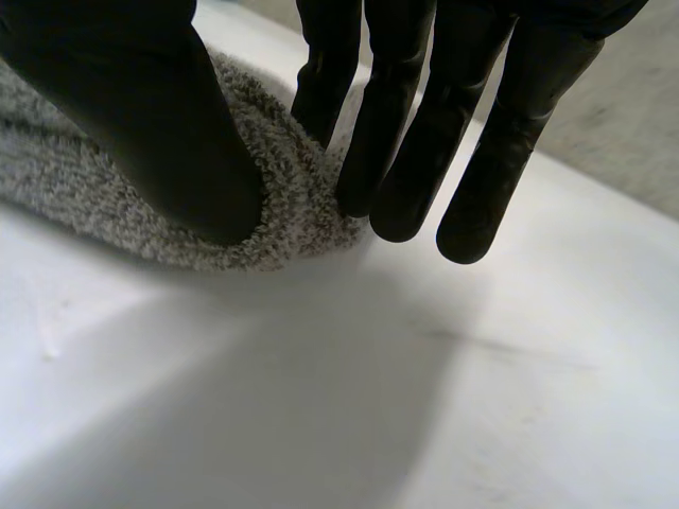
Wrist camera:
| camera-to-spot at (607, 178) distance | 55 centimeters |
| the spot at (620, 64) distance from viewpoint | 51 centimeters |
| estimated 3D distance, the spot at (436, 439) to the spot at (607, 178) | 54 centimeters |
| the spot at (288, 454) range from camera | 13 centimeters |
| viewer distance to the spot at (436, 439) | 15 centimeters |
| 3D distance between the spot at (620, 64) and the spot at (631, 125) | 8 centimeters |
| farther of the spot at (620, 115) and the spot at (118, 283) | the spot at (620, 115) |
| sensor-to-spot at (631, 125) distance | 52 centimeters |
